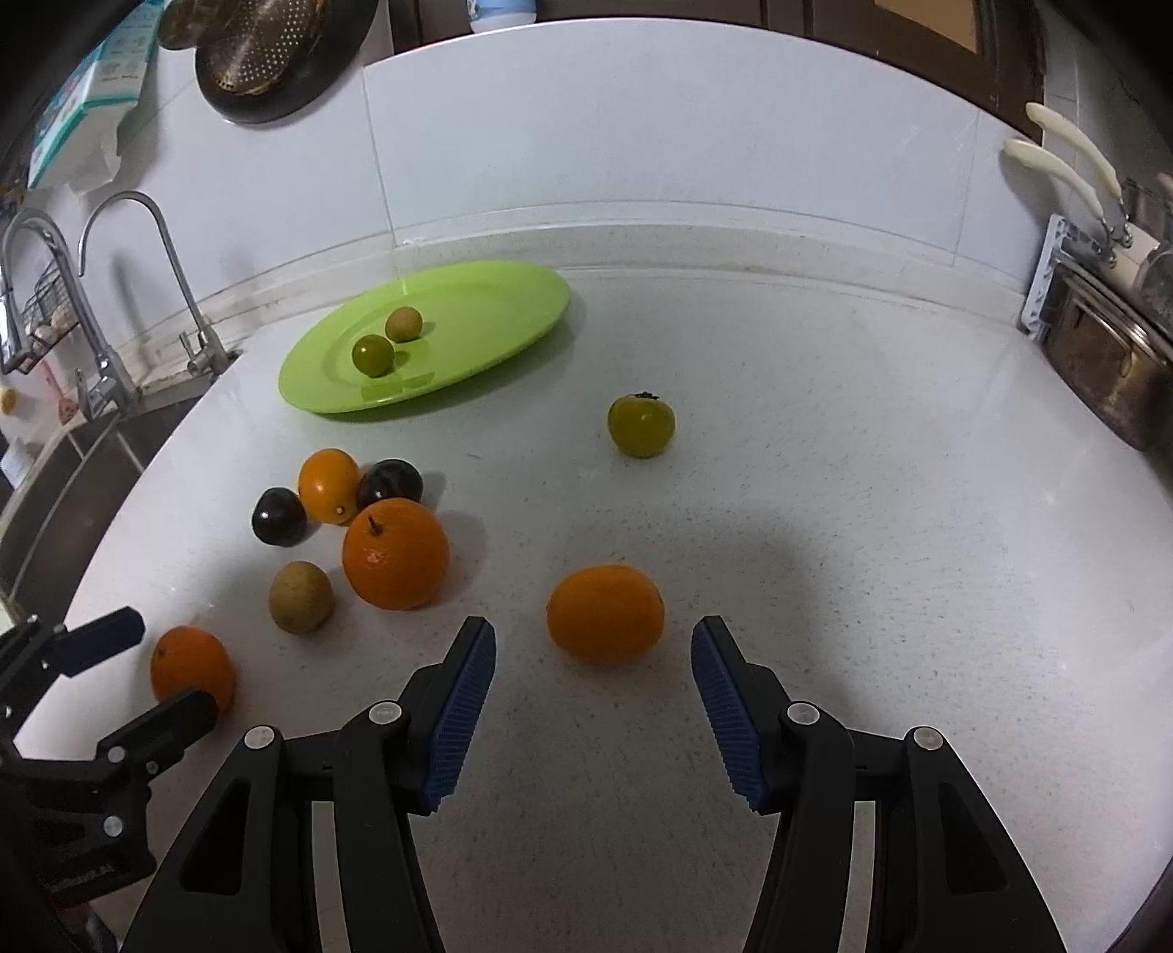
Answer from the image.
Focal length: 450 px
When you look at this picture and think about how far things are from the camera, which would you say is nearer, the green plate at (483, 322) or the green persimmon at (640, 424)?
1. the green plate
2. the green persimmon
2
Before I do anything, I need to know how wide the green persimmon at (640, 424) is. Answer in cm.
3.0 cm
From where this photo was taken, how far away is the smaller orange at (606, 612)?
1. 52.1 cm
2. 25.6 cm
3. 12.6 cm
3
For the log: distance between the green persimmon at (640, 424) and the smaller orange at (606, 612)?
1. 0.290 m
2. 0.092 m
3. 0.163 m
2
